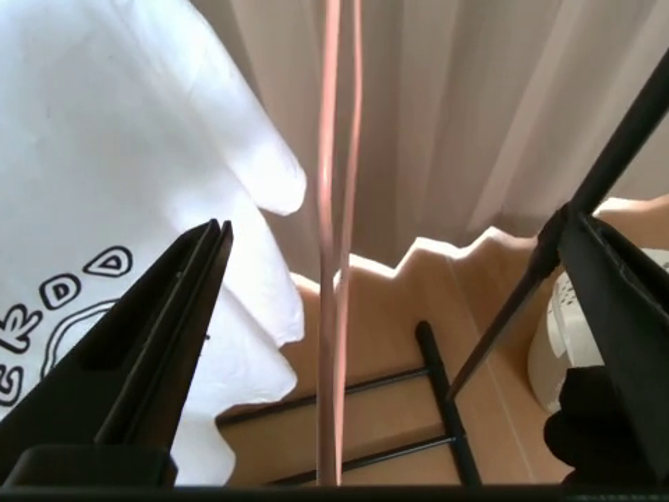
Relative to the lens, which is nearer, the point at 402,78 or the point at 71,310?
the point at 71,310

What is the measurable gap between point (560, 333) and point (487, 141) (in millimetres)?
399

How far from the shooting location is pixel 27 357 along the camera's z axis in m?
0.328

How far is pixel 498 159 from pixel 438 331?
474mm

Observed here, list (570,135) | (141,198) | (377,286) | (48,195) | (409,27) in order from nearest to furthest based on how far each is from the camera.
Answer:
(48,195) < (141,198) < (409,27) < (570,135) < (377,286)

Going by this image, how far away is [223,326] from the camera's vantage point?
1.829 feet

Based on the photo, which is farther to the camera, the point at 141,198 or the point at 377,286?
the point at 377,286

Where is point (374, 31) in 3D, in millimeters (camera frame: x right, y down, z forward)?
(56, -309, 640)

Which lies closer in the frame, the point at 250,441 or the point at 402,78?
the point at 402,78

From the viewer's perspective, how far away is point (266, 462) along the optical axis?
104.5 centimetres

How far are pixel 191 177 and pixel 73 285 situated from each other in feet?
0.415

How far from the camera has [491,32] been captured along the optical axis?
0.672m

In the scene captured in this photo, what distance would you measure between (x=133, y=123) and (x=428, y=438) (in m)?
0.955

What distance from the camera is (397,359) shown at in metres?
1.141

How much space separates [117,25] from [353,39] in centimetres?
40.9

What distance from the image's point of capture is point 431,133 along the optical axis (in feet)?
2.792

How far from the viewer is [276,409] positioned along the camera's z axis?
1.092 metres

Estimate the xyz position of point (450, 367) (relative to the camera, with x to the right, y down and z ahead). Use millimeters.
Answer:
(290, 290, 1124)

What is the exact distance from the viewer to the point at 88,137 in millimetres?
307

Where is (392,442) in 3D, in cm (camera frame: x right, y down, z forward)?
(13.4, 44.3, 104.7)

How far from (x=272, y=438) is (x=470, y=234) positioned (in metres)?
0.703

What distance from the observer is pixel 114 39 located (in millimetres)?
291

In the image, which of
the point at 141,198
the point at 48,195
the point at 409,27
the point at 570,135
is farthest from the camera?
the point at 570,135
